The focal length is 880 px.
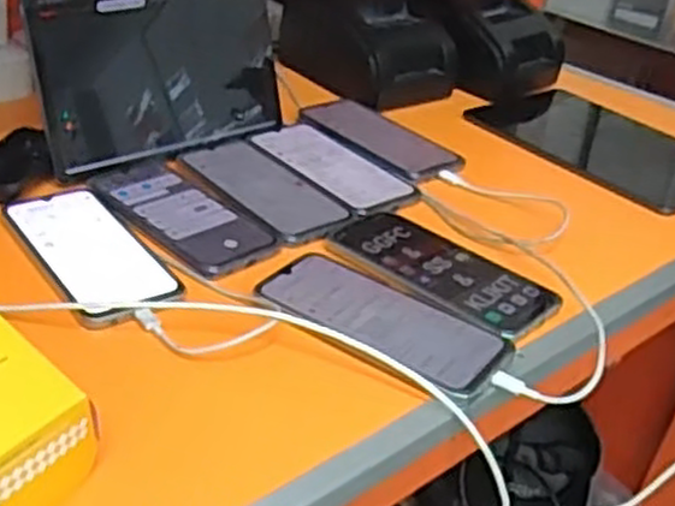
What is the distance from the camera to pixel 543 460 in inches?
49.41

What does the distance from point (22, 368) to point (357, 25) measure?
64.8 centimetres

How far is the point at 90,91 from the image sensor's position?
29.25 inches

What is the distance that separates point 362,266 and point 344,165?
0.178 metres

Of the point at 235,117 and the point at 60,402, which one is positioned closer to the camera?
the point at 60,402

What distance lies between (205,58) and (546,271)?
1.215 ft

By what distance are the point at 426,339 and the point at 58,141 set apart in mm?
355

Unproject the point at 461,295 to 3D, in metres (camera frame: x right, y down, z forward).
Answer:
(0.088, 0.030, 0.654)

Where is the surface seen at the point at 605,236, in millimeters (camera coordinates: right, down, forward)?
(217, -14, 754)

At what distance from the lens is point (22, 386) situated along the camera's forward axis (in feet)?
1.378

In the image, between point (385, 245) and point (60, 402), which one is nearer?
point (60, 402)

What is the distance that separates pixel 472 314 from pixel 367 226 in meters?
0.129

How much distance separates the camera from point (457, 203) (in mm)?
786

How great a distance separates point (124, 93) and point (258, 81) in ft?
0.496

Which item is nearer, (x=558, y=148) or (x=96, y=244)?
(x=96, y=244)

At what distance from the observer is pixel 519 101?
3.525 ft

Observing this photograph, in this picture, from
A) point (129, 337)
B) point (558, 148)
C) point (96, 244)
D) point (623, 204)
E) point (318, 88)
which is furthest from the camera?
point (558, 148)

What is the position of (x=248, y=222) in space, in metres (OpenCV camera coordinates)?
(-0.073, -0.024, 0.706)

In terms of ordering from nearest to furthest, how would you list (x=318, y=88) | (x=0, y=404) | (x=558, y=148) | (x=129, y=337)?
(x=0, y=404), (x=129, y=337), (x=318, y=88), (x=558, y=148)

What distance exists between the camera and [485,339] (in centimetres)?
60.8

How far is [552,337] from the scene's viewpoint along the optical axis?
63.1 centimetres

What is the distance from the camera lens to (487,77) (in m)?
1.025

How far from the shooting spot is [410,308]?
629 millimetres
